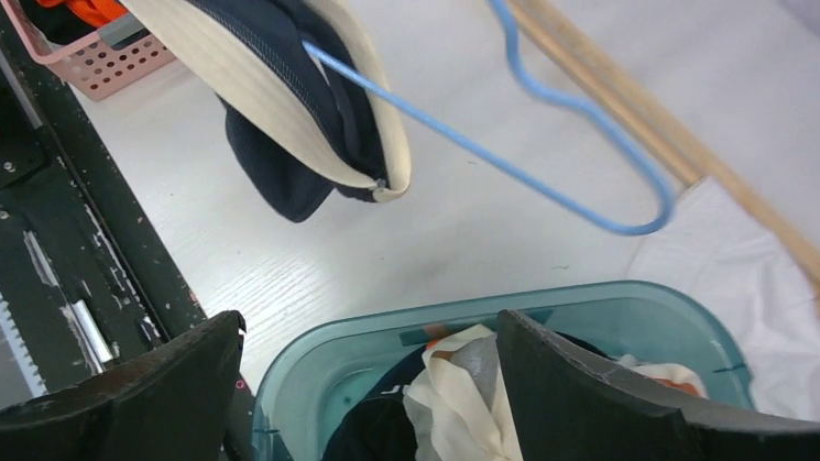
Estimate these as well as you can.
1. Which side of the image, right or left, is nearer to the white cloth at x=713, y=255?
right
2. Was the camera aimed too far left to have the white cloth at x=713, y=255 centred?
yes
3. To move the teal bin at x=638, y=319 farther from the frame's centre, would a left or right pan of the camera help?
left
